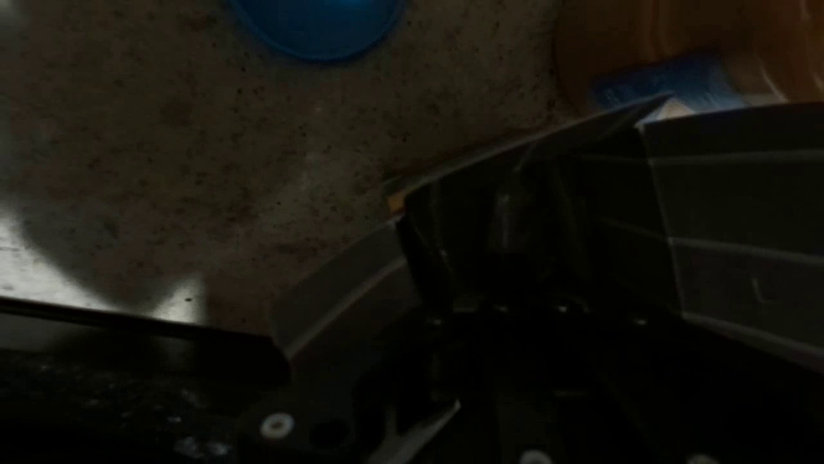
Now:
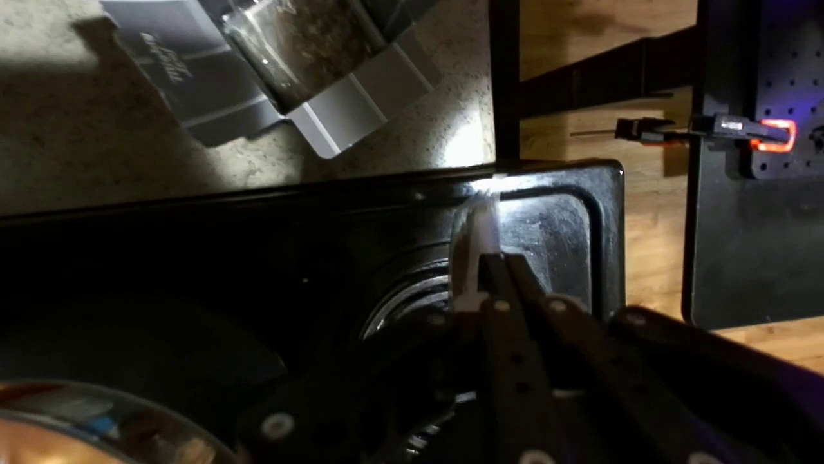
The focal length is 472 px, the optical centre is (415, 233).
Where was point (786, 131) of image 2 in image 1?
out of view
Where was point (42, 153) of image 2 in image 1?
[109, 247]
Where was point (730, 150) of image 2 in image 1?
out of view
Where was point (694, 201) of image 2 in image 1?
out of view
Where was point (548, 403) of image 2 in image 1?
on the gripper
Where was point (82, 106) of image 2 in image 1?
[176, 205]
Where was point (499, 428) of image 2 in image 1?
on the gripper
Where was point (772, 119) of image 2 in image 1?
out of view
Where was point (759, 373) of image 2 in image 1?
on the gripper
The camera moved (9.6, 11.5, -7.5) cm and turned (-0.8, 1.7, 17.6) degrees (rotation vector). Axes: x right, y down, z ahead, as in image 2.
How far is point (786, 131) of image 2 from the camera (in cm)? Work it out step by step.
Match in image 1: out of view, so can't triangulate
Depth by eye: about 43.3 cm
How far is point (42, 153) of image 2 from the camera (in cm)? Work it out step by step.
Match in image 1: (109, 247)
Lens distortion: small
Without the rotation = (109, 247) rotated by (0.8, -1.7, -17.6) degrees = (108, 336)
Disparity in y = 336 - 153 = 183 px
Pixels from centre = 336 - 233 = 103 px
Depth = (focal length * move down - pixels from centre * move ahead) / disparity = (472 * 11.5 - 103 * (-7.5)) / 183 = (5428 - (-772.5)) / 183 = 6200.5 / 183 = 33.9 cm
